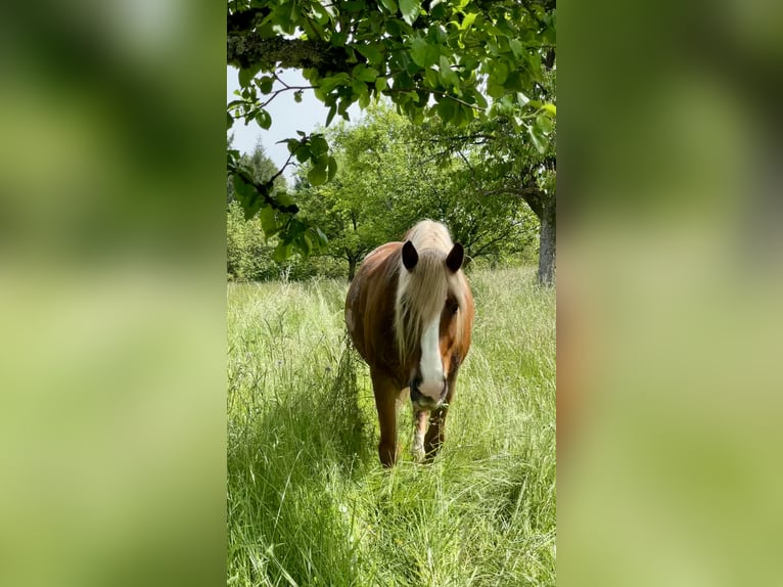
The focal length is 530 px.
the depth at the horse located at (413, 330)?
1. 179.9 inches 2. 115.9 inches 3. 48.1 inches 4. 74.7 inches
2
